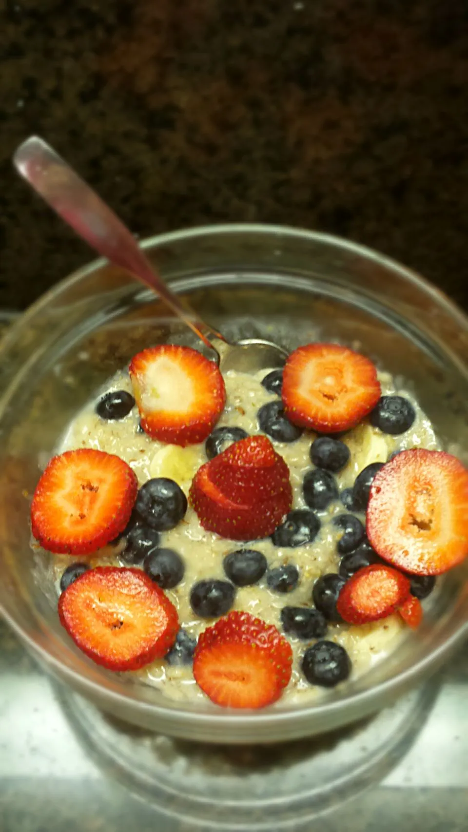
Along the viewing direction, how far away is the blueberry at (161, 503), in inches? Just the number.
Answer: 15.7
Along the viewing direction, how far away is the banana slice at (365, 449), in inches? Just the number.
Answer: 16.5
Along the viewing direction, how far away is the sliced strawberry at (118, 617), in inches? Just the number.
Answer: 15.0
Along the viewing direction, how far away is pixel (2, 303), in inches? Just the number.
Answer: 19.0
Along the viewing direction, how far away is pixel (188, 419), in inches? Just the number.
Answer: 16.4
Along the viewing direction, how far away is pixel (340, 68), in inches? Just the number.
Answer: 16.1
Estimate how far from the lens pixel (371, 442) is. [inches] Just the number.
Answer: 16.4
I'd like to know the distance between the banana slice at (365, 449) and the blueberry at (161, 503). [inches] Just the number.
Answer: 2.7
